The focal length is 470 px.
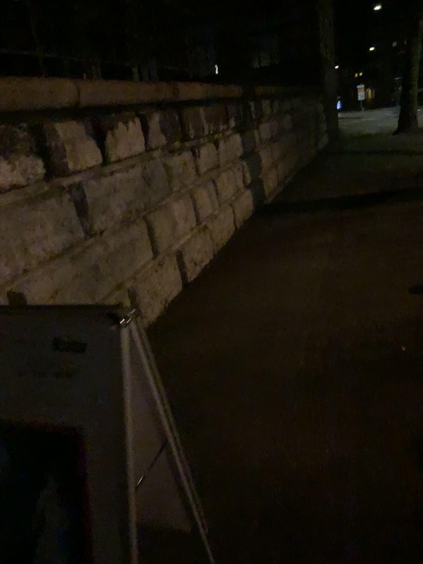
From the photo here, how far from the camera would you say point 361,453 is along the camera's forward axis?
2162 millimetres

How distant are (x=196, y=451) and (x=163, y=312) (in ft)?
6.34

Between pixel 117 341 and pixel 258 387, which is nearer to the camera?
pixel 117 341

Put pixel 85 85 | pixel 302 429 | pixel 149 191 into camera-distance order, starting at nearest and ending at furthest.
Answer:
pixel 302 429 < pixel 85 85 < pixel 149 191

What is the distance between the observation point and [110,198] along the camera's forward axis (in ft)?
11.7

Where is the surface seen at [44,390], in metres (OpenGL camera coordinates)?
(-0.37, -0.26, -1.06)

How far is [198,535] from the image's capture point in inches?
63.5

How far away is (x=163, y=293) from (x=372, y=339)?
188cm

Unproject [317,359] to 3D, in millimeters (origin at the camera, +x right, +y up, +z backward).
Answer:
(692, -540, -3051)

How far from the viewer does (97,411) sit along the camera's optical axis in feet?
3.35

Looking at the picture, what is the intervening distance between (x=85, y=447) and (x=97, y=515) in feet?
0.51

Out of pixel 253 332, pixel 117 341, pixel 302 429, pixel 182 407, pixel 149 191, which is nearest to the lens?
pixel 117 341

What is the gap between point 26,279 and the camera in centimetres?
261

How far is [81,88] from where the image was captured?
10.1ft

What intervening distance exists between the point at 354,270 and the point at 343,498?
2926 mm

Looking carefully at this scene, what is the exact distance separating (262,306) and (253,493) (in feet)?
7.03

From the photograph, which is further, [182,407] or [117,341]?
[182,407]

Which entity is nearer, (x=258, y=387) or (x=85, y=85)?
(x=258, y=387)

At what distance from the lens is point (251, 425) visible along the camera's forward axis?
2455mm

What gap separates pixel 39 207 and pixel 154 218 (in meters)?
1.53

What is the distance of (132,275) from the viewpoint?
371 centimetres

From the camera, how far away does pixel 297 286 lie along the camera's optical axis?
4.35 m

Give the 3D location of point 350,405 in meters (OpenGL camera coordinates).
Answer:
(0.75, -0.69, -2.53)
